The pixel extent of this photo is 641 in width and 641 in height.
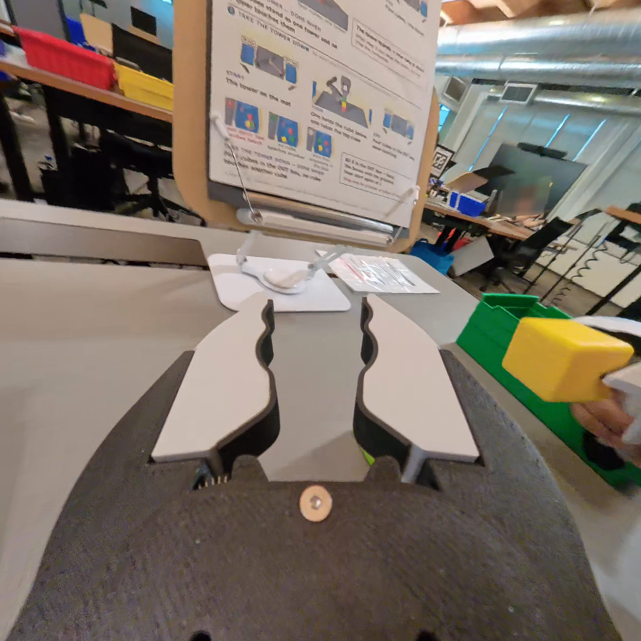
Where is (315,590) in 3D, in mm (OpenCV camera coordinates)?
(-1, 40, 40)

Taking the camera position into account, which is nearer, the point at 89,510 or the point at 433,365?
the point at 89,510

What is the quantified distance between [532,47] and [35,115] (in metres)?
6.68

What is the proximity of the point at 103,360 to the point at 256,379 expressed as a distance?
0.830 feet

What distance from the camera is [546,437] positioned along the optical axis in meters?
0.37

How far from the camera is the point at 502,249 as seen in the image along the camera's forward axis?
3154 mm

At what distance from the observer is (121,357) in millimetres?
261

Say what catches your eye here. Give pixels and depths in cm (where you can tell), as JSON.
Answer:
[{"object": "yellow cube", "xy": [562, 361], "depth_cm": 15.9}, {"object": "paper sheet", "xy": [381, 277], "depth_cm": 64.8}, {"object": "document stand", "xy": [312, 104], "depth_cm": 29.1}, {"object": "green bin", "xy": [503, 333], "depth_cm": 42.5}, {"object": "green cube", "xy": [368, 456]}]

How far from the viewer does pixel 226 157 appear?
260mm

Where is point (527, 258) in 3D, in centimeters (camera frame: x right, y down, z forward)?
(247.7, -73.9, 321.1)

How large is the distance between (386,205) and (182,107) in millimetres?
252

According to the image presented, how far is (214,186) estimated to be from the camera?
259 millimetres

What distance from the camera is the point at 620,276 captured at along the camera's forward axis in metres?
4.79

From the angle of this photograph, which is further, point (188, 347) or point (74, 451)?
point (188, 347)

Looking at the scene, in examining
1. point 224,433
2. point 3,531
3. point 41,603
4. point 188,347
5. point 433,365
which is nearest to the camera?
point 41,603

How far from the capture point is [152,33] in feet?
11.96

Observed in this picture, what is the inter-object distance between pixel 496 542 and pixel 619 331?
245mm

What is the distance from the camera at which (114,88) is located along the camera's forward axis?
1.24 metres
